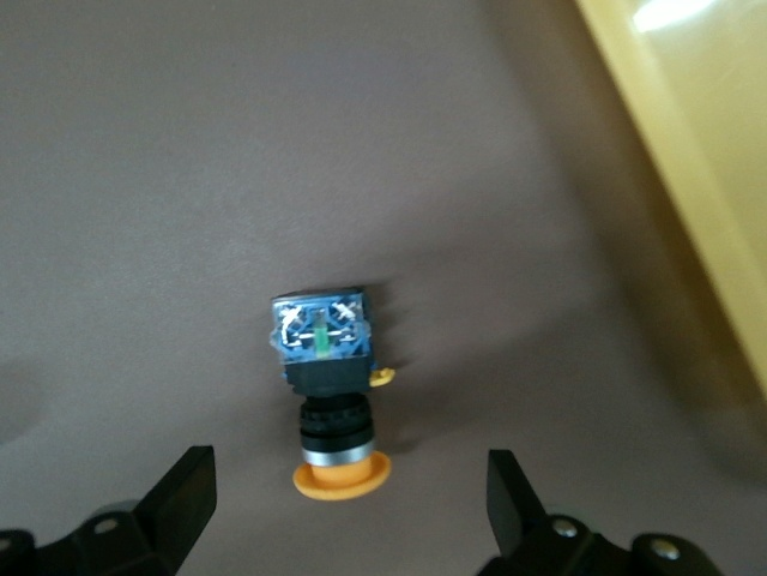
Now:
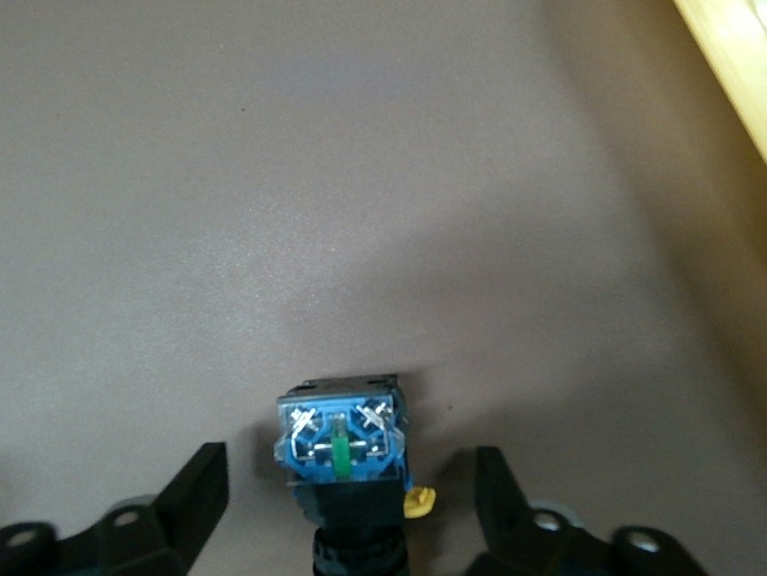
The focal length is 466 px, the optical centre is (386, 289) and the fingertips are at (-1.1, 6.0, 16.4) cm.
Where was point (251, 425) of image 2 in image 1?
[245, 329]
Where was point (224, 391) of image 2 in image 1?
[223, 303]
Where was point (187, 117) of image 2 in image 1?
[184, 69]
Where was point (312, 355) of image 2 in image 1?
[295, 272]
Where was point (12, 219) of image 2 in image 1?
[28, 156]
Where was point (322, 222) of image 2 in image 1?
[303, 163]
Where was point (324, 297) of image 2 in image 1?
[304, 224]
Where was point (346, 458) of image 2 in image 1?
[325, 343]
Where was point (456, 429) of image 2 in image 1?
[411, 331]
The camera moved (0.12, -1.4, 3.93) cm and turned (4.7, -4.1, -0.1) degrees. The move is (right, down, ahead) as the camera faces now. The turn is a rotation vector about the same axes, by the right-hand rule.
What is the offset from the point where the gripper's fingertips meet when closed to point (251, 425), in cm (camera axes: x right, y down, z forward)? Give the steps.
Same point in image 1: (245, 329)
Lens distortion: small
Corrected for the turn = (245, 329) rotated by (-4.7, 4.1, 0.1) degrees = (279, 367)
Shift in y = 367 − 425 = -58 px
Pixels from centre = 367 − 289 = 78 px
Depth = (focal length × move down − pixels from centre × move ahead) / shift = (466 × (-1.4) − 78 × 3.93) / (-58) = (-652.4 − 306.54) / (-58) = -958.94 / (-58) = 16.5 cm
Right of the camera = (x − centre x) × depth / focal length = (251 − 386) × 16.5 / 466 = -4.8 cm
Down from the camera = (y − centre y) × depth / focal length = (425 − 289) × 16.5 / 466 = 4.8 cm
Offset = (right, down, depth) − fingertips = (-4.8, 4.8, 16.5) − (-1.1, 6.0, 16.4) = (-3.7, -1.2, 0.1) cm
Is that point where the fingertips would close? maybe
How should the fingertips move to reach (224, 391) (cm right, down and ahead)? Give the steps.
Same point in image 1: (223, 303)
Lens distortion: small
Corrected for the turn = (223, 303) rotated by (-4.7, 4.1, 0.1) degrees = (259, 340)
Shift in y = 340 − 391 = -51 px
Pixels from centre = 340 − 289 = 51 px
Depth = (focal length × move down − pixels from centre × move ahead) / shift = (466 × (-1.4) − 51 × 3.93) / (-51) = (-652.4 − 200.43) / (-51) = -852.83 / (-51) = 16.7 cm
Right of the camera = (x − centre x) × depth / focal length = (224 − 386) × 16.7 / 466 = -5.8 cm
Down from the camera = (y − centre y) × depth / focal length = (391 − 289) × 16.7 / 466 = 3.7 cm
Offset = (right, down, depth) − fingertips = (-5.8, 3.7, 16.7) − (-1.1, 6.0, 16.4) = (-4.7, -2.3, 0.3) cm
Is that point where the fingertips would close? no
